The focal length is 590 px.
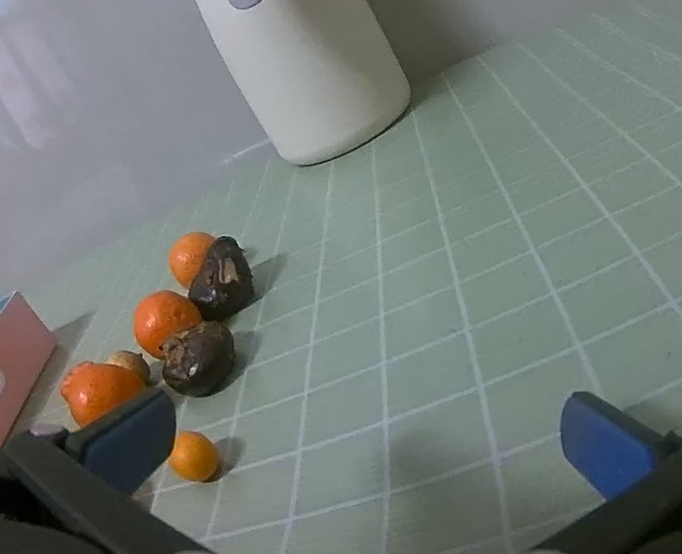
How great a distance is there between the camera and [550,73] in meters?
0.41

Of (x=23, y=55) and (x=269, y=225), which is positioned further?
(x=23, y=55)

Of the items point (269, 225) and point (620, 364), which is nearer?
point (620, 364)

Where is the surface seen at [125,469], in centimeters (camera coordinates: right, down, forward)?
(-4.3, 3.9, 10.9)

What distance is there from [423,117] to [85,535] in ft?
1.42

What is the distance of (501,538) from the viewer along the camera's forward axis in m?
0.15

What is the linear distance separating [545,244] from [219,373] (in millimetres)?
166

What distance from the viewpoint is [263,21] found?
41.6 centimetres

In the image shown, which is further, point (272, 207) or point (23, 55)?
point (23, 55)

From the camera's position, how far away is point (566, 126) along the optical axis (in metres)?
0.33

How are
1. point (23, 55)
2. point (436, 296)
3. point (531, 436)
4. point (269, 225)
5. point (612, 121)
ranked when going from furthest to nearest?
point (23, 55) → point (269, 225) → point (612, 121) → point (436, 296) → point (531, 436)

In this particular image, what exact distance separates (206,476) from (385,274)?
0.435ft

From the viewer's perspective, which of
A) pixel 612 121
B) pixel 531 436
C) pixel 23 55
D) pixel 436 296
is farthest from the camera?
pixel 23 55

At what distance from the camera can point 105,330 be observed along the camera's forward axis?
1.434ft

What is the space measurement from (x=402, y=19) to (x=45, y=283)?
51.3cm

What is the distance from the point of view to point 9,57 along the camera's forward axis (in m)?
0.57

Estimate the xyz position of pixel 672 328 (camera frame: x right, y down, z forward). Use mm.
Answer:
(109, 18, 174)

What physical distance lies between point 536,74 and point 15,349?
45.9 cm

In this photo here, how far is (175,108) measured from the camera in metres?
0.59

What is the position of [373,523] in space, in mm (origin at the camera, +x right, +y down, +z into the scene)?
(10, 78, 177)

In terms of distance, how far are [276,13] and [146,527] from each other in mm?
415

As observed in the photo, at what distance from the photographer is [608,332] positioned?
7.45 inches

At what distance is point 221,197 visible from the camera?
1.819 feet
